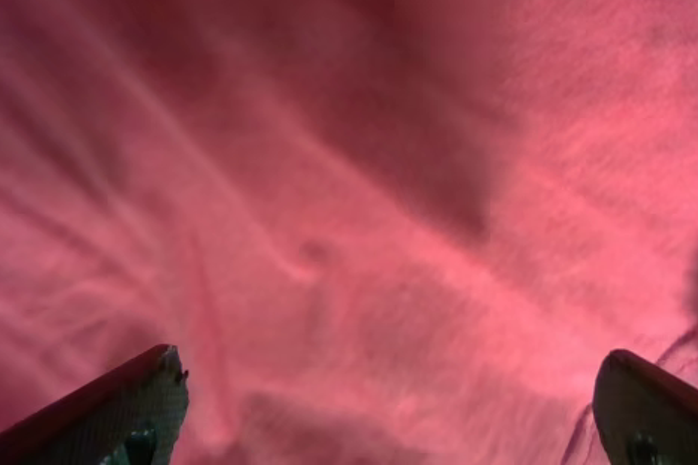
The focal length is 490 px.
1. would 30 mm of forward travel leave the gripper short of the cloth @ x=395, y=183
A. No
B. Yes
B
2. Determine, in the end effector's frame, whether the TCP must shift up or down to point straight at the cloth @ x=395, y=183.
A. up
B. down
A
